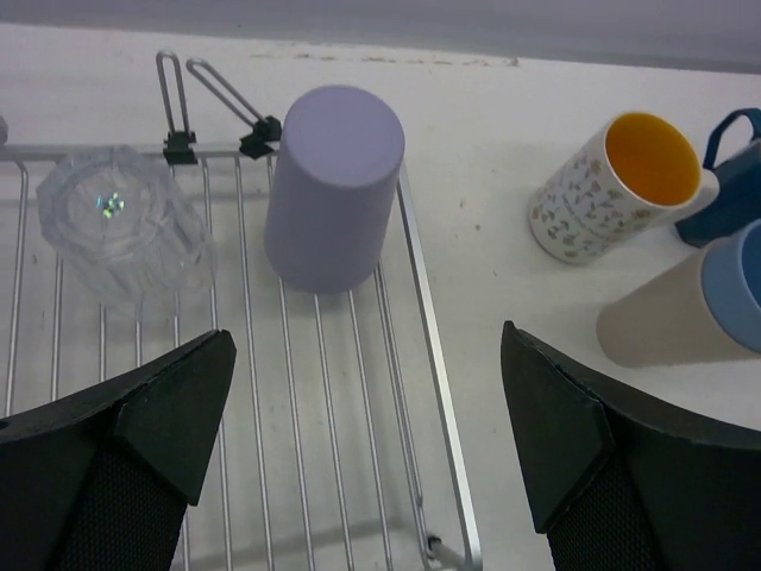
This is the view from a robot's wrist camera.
The light blue cup near 730,276 lands on which side, right or left, if the image is flipped top-to-bottom?
[A] right
[B] left
[A]
For the slowest grab of the beige cup near 635,179, should the gripper parked at the left or right edge of the picture be used?
[A] right
[B] left
[B]
